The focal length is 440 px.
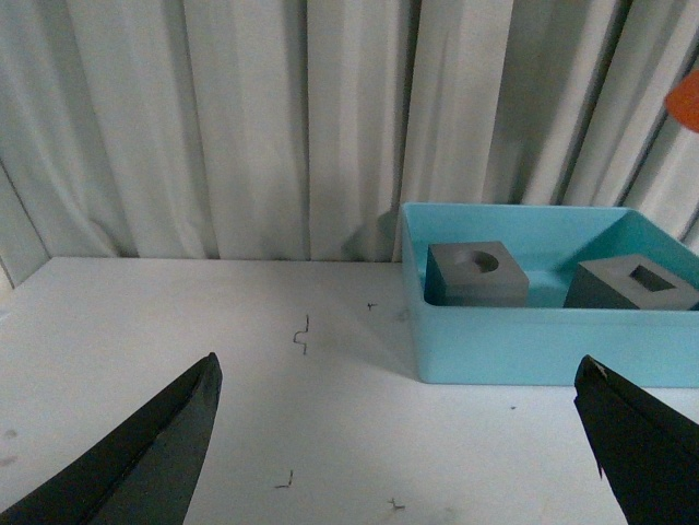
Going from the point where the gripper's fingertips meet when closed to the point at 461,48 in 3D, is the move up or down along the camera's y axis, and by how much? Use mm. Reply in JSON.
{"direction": "up", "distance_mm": 258}

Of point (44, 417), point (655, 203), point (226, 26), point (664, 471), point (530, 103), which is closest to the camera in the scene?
point (664, 471)

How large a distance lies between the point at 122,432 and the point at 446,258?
1.425ft

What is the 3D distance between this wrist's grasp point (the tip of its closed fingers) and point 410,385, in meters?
0.360

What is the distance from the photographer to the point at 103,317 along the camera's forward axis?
53.0 cm

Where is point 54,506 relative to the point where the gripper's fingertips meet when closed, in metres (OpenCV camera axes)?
(-0.048, 0.010, -0.044)

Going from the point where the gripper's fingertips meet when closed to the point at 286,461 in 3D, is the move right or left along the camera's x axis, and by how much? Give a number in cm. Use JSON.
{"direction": "left", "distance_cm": 6.2}

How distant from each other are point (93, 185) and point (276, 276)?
0.895ft

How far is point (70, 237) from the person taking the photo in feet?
2.039

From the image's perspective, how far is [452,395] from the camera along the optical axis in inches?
17.07

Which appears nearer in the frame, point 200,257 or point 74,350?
point 74,350

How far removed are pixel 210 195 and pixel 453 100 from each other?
12.94 inches

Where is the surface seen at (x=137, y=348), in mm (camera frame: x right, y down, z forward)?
(-238, 89, 485)

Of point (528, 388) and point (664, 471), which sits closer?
point (664, 471)

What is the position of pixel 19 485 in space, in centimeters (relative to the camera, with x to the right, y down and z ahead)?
(-26.5, 17.4, 34.8)

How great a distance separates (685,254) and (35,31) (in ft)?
2.506

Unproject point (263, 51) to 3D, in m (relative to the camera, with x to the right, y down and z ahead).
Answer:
(-0.094, -0.239, 0.478)

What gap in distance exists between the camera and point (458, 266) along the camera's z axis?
47.3 centimetres

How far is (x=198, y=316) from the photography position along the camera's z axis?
1.752 feet

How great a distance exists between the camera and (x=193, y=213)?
604mm

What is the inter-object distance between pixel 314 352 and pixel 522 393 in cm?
22.1

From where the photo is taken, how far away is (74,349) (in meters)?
0.483

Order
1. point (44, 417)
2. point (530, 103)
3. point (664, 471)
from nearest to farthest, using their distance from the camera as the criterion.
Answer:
point (664, 471) → point (44, 417) → point (530, 103)

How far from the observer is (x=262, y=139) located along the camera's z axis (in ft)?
1.761

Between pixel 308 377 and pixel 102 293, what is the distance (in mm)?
318

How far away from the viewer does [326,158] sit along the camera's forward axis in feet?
1.788

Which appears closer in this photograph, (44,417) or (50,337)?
(44,417)
